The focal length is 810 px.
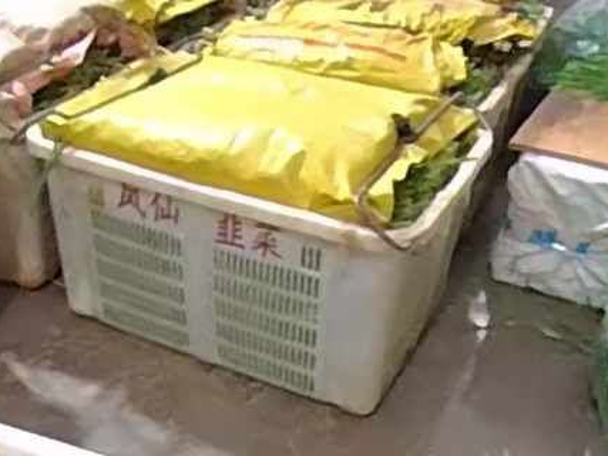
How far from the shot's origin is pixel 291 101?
4.536ft

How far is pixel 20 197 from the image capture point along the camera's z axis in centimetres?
147.8

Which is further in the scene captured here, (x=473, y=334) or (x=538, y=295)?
(x=538, y=295)

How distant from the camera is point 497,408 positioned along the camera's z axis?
4.418 feet

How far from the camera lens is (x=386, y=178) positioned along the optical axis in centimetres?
113.2

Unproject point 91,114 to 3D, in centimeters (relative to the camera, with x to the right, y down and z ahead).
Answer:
(-33.0, -17.6, 126.3)

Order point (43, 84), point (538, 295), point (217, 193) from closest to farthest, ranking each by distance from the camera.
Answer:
point (217, 193)
point (43, 84)
point (538, 295)

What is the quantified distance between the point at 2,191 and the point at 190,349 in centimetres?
45.0

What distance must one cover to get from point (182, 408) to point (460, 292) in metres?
0.656

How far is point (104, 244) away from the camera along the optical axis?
4.496 feet

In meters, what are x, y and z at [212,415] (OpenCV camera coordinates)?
(-0.145, 0.297, 1.290)

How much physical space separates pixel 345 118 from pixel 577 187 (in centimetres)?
54.9

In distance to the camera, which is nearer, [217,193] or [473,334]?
[217,193]

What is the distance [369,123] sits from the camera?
1.276m

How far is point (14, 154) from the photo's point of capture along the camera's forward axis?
145.4 cm

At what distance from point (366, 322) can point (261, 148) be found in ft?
0.983

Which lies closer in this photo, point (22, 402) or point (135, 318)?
point (22, 402)

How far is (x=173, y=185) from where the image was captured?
1.211 m

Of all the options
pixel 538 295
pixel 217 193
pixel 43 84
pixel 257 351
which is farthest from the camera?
pixel 538 295

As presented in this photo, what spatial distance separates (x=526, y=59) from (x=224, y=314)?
981 mm

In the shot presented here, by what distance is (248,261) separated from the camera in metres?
1.235

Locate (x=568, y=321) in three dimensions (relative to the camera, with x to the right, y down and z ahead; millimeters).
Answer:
(531, 187, 1637)

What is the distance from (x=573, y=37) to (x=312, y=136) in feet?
4.641
